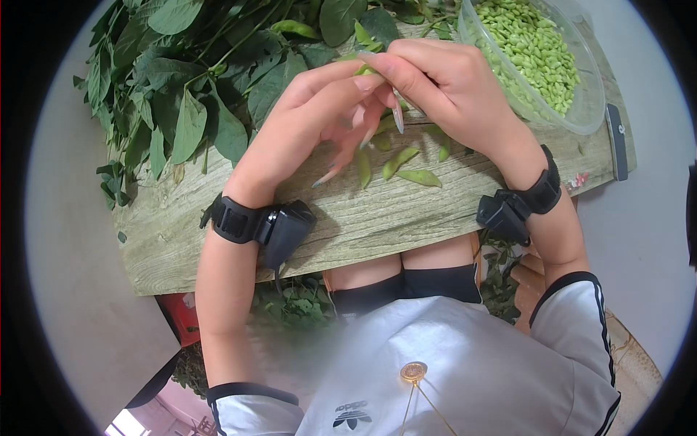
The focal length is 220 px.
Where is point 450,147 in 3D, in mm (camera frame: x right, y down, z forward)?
(90, -72, 212)

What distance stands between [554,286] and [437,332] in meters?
0.168

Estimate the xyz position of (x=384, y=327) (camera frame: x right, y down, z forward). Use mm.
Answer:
(32, 175, 322)

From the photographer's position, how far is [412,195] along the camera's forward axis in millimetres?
222

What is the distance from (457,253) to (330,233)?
36.1 cm

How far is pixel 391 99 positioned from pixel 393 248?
0.482 feet

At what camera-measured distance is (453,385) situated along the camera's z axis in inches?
7.00

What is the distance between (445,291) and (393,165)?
16.18 inches

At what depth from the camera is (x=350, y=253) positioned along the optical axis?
0.234m

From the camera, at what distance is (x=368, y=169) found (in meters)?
0.213

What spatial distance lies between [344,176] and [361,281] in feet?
0.918

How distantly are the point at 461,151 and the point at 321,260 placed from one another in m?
0.190

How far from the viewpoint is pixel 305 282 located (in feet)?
2.723

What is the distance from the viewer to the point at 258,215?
18.2cm

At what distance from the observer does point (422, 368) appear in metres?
0.213

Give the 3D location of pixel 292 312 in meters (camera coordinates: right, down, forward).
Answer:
(-0.315, 0.419, 0.877)

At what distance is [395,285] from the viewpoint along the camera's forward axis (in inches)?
18.80

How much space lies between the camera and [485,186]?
217 mm
